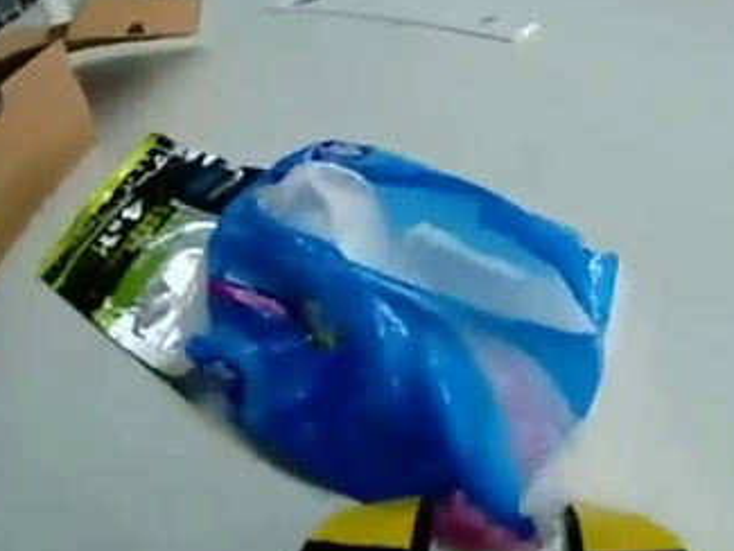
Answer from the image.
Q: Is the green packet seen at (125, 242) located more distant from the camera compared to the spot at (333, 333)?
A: yes
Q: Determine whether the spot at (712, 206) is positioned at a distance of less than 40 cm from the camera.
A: yes
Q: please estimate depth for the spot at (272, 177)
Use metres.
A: That's 0.152 m.
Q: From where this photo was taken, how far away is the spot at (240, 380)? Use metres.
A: Looks like 0.143 m.
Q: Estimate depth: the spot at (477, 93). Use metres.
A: 0.290 m, roughly.
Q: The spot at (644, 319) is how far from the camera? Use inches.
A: It's roughly 6.6 in from the lens.
